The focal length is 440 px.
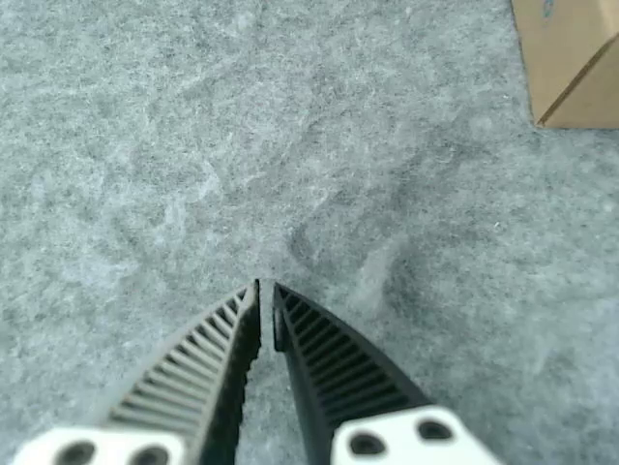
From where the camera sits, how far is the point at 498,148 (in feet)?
0.56

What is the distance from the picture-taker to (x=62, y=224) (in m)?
0.17

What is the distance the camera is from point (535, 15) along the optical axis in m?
0.17

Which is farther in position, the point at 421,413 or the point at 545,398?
the point at 545,398

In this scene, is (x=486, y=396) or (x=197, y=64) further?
(x=197, y=64)

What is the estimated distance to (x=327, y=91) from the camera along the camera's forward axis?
182 millimetres

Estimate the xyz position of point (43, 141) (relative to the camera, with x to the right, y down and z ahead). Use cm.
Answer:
(-10.7, -3.8, 17.7)

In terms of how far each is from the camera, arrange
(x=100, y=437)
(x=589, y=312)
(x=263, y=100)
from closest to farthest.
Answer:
(x=100, y=437) → (x=589, y=312) → (x=263, y=100)

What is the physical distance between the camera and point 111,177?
0.17 metres

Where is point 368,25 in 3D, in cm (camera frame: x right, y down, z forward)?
(2.6, -9.2, 19.3)

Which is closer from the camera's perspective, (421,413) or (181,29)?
(421,413)

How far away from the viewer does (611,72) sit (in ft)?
0.45

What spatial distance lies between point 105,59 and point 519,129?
0.575 ft

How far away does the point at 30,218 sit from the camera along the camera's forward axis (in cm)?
16.7

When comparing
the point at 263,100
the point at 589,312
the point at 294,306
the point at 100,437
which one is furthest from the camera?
the point at 263,100

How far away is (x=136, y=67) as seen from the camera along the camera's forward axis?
18.8cm

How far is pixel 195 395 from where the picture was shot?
87 mm

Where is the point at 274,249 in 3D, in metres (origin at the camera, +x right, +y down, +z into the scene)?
(-0.012, 0.005, 0.158)

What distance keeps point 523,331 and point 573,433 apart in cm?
3.3

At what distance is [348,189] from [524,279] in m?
0.07

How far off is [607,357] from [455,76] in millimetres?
119
